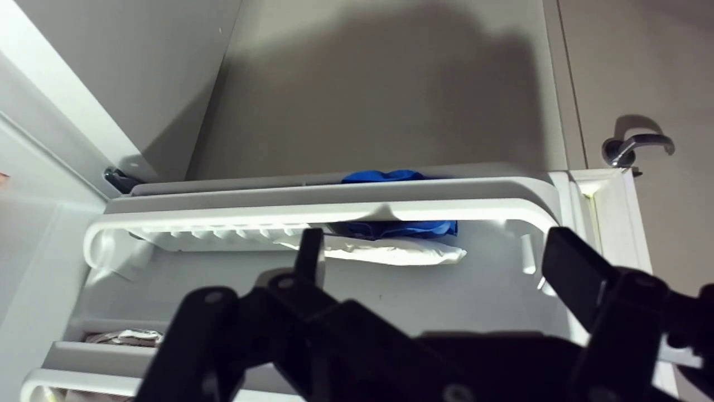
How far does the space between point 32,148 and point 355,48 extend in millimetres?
704

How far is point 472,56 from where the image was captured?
1019 millimetres

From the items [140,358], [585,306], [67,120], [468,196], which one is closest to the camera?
[585,306]

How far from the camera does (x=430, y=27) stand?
1050 millimetres

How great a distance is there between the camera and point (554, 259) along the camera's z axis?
0.510 ft

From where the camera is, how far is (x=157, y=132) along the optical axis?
26.33 inches

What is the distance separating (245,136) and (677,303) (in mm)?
865

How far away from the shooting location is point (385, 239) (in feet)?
1.26

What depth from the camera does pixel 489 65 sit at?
1010 millimetres

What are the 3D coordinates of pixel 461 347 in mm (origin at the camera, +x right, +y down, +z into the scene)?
(23, 33, 93)

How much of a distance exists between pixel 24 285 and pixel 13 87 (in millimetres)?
320

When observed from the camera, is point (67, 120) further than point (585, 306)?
Yes

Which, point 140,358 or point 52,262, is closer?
point 140,358

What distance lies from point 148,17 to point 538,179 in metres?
0.58

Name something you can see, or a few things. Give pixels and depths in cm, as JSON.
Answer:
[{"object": "white packet", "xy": [396, 252], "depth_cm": 37.4}, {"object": "blue packet", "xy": [413, 228], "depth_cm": 39.2}]

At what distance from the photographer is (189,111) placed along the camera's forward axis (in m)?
0.78

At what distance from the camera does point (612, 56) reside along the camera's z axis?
104.2 cm

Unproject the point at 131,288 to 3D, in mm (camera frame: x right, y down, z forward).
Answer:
(-317, 120, 569)
